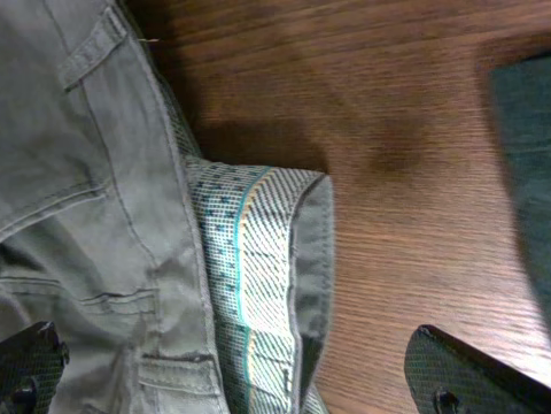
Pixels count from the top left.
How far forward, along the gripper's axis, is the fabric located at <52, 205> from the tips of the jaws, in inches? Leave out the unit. 3.4
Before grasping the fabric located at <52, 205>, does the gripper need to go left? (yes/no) yes
